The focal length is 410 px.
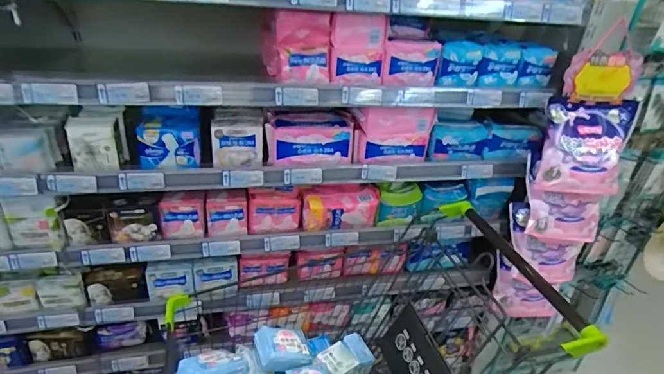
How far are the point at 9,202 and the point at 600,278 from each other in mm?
1770

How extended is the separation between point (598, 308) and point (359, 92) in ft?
3.973

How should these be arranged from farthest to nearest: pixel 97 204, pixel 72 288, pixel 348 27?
pixel 72 288 > pixel 97 204 > pixel 348 27

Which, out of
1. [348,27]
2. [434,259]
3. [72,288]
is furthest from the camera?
[434,259]

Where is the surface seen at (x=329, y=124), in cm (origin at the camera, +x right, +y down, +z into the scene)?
(-0.6, -15.8, 104.0)

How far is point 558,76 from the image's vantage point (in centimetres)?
105.0

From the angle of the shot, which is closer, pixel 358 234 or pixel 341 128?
pixel 341 128

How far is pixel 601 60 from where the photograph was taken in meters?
0.986

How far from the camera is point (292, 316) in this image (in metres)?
1.231

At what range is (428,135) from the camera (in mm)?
1059

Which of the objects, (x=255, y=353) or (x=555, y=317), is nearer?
(x=255, y=353)

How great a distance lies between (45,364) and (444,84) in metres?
1.345

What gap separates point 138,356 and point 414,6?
3.992 ft

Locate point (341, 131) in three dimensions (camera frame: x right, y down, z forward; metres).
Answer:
(0.024, -0.135, 1.001)

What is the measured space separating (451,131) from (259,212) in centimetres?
55.7

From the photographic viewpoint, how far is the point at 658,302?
2.085 m

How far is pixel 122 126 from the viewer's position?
995 millimetres

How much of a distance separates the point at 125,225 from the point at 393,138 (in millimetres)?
699

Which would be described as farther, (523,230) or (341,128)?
(523,230)

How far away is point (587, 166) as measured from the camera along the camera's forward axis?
1018mm

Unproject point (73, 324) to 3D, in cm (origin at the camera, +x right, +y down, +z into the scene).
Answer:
(-69.7, 37.1, 110.7)

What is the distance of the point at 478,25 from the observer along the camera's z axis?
50.00 inches

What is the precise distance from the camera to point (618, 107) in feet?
3.373
